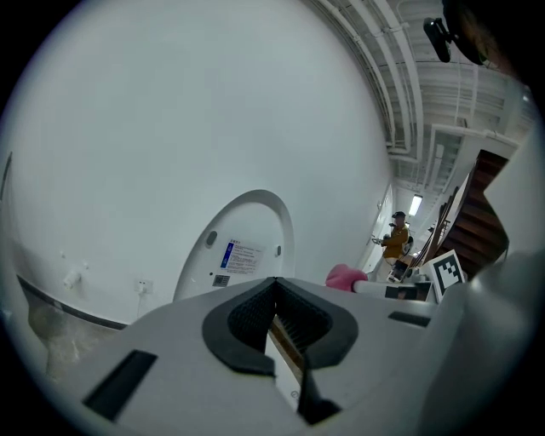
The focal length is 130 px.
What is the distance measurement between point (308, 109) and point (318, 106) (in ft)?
0.339

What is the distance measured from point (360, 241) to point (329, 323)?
1.975 metres

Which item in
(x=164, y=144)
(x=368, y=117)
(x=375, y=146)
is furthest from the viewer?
(x=375, y=146)

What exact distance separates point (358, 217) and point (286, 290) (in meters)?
1.517

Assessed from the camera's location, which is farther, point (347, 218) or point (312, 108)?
point (347, 218)

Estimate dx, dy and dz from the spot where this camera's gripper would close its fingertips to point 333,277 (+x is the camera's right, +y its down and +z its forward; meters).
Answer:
(0.103, 0.058, 0.104)

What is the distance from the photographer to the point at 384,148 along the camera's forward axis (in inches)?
54.00

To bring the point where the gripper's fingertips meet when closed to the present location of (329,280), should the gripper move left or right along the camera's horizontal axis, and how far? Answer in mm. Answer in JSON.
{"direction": "right", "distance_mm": 96}

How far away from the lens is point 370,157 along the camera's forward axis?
44.09 inches

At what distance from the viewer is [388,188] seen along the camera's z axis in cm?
196.2

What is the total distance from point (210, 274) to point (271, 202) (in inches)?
11.50

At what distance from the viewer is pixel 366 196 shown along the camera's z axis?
4.207 feet

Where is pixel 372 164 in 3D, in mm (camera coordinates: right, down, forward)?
(1128, -602, 1191)

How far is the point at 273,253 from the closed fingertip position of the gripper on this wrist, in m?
0.381

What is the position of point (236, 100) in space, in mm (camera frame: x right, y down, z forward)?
(-125, -393, 335)

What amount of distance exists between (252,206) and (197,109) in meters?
0.347

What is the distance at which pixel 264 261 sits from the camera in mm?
456

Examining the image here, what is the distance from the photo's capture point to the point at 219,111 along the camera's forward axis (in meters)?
0.317

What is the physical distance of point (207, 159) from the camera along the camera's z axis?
1.150ft

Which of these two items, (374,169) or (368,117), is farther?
(374,169)

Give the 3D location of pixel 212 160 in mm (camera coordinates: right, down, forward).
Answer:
(-191, -179, 361)

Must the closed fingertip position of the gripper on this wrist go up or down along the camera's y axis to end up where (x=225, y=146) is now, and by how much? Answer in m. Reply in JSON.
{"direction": "up", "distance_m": 0.284}

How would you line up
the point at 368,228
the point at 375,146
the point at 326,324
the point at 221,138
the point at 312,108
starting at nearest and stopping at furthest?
the point at 326,324, the point at 221,138, the point at 312,108, the point at 375,146, the point at 368,228

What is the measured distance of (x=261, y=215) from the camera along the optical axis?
42.0 centimetres

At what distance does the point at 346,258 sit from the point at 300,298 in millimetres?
1654

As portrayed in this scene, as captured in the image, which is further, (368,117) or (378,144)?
(378,144)

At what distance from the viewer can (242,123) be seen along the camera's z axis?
375 millimetres
